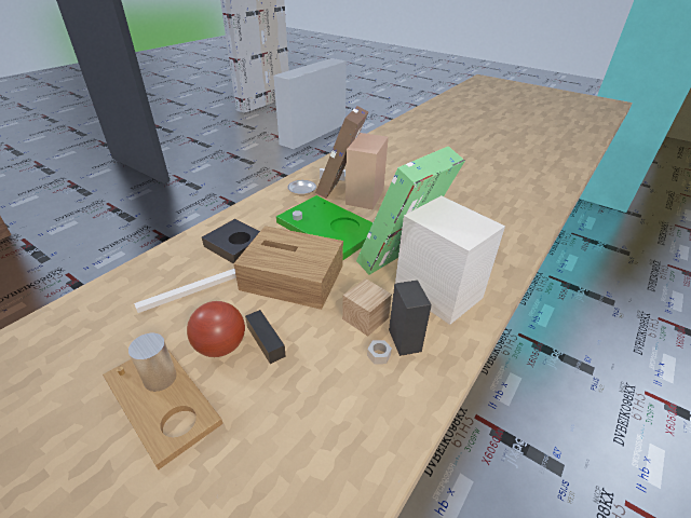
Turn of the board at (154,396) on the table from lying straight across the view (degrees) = 46 deg
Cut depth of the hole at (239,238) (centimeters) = 1.9 centimeters
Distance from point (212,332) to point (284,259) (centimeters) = 15.4 centimeters
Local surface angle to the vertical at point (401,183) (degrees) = 0 deg
